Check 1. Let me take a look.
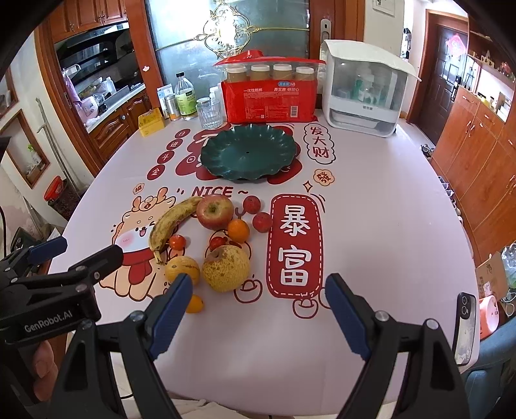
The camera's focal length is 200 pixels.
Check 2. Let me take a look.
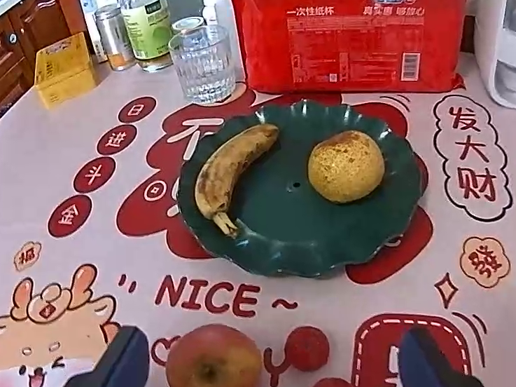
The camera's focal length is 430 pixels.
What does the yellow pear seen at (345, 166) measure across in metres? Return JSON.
{"answer_m": 0.070}

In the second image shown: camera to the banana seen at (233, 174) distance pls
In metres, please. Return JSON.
{"answer_m": 0.405}

